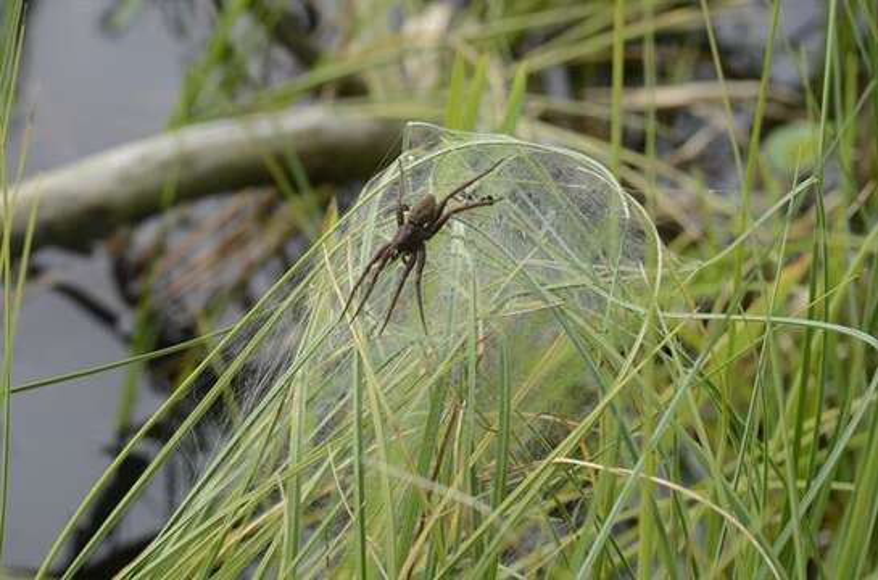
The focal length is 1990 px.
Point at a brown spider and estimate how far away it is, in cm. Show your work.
Position in the image: (414, 240)
Opposite edges: (352, 319), (503, 158)
Size in the image = √((503 - 352)² + (319 - 158)²) = 221 px
Actual size ≈ 6.0 cm
Distance from the camera = focal length × actual size / size in the image = 1990 × 6.0 / 221 = 54.0 cm
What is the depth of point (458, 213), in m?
0.56
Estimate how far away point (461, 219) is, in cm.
55.4
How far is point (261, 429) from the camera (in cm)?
54.9
